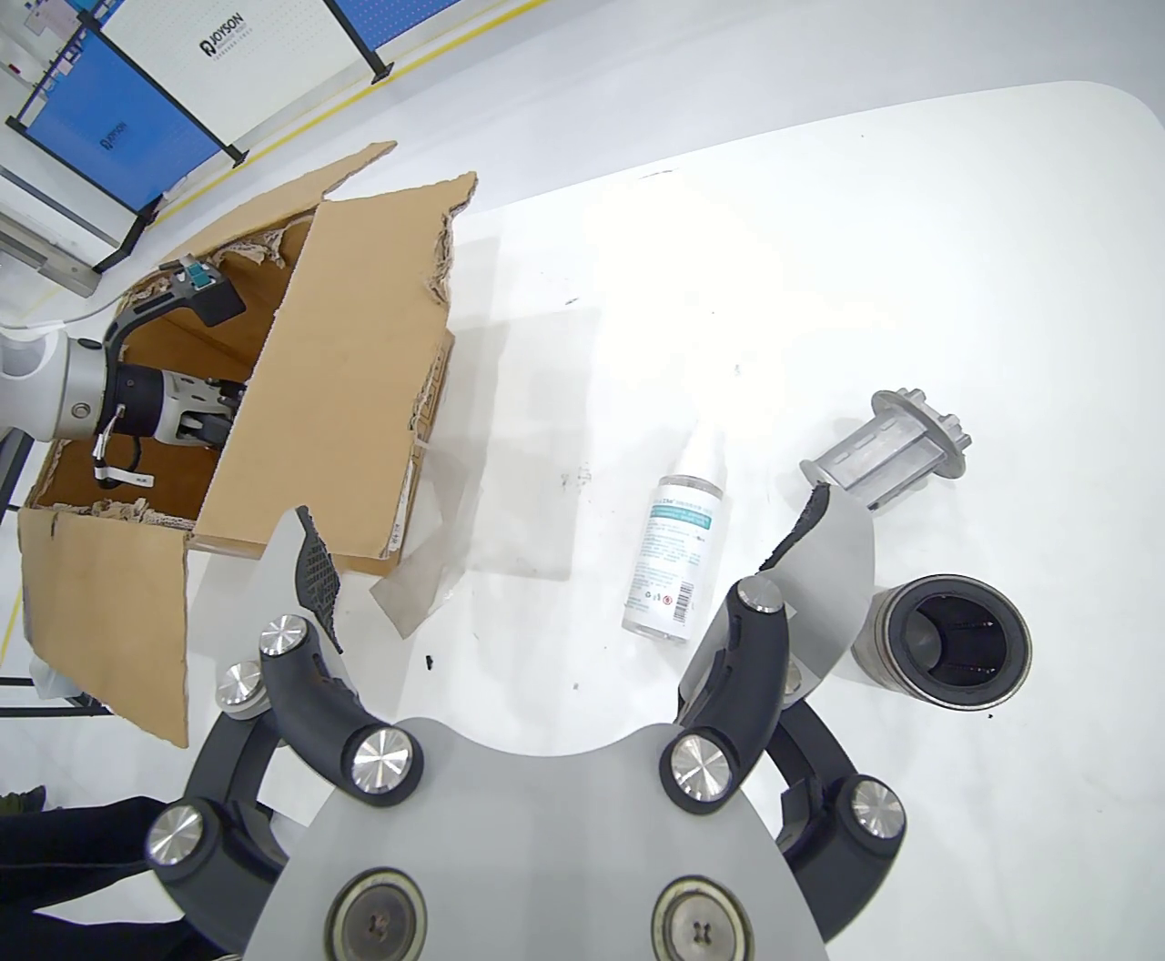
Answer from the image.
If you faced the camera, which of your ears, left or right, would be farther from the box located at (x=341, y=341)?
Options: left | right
left
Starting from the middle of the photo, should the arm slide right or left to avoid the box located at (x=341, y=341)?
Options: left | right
right
